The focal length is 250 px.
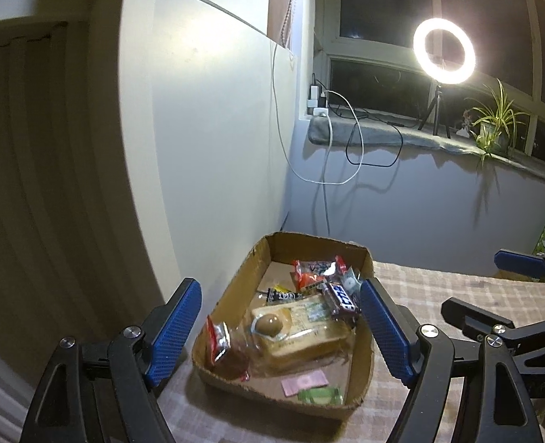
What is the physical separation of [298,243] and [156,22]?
35.5 centimetres

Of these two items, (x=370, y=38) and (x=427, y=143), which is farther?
(x=370, y=38)

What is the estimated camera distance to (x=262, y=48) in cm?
35.7

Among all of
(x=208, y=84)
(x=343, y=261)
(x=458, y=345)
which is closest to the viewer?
(x=458, y=345)

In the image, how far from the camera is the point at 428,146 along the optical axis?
0.639m

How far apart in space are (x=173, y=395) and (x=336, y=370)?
183mm

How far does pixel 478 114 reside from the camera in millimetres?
660

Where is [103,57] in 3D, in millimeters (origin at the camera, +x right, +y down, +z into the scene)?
(-116, -109, 110)

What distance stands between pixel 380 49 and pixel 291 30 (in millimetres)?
872

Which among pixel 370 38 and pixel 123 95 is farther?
pixel 370 38

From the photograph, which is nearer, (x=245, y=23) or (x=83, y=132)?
(x=83, y=132)

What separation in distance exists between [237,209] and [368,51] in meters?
1.349

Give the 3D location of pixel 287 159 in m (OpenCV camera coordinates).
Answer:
(0.044, -0.182, 0.708)

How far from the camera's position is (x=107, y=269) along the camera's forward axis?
0.696ft

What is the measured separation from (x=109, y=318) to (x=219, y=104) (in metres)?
0.310

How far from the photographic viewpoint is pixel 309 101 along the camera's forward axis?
84.3cm

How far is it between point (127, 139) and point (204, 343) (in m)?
0.187

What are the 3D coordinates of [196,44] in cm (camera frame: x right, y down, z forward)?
(-7.8, -17.6, 19.3)

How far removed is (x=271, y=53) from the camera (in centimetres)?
41.1

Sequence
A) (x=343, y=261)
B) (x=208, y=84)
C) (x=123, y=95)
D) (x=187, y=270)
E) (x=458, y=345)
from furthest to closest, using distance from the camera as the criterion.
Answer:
1. (x=343, y=261)
2. (x=187, y=270)
3. (x=208, y=84)
4. (x=123, y=95)
5. (x=458, y=345)

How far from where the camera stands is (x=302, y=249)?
40.0cm

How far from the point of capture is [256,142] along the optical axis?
1.412 ft

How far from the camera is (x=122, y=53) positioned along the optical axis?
11.0 centimetres
